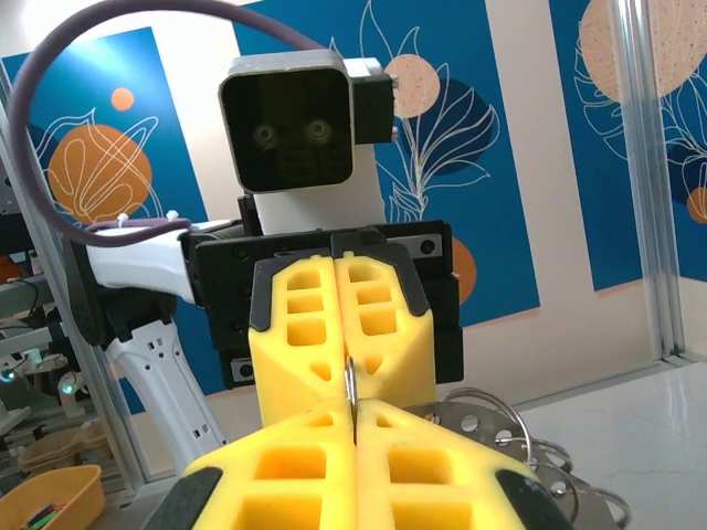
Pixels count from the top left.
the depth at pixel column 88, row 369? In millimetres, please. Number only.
717
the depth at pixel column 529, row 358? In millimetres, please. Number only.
819
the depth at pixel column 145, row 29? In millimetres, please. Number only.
670
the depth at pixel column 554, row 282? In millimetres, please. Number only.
798
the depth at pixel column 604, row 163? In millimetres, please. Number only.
769
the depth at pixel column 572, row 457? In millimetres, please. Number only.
587
